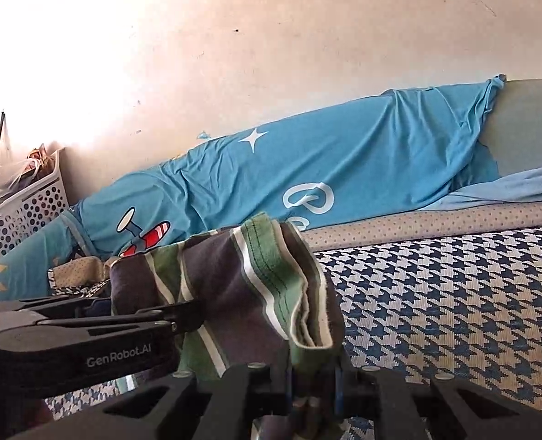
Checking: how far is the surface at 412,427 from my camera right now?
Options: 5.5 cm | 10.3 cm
5.5 cm
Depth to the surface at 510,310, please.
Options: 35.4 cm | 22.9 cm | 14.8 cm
22.9 cm
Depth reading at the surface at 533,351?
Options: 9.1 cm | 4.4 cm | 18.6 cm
18.6 cm
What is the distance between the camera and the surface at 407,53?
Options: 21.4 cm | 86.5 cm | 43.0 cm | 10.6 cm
43.0 cm
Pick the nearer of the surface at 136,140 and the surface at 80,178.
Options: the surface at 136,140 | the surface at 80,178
the surface at 136,140
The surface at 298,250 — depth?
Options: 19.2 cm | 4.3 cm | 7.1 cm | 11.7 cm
19.2 cm
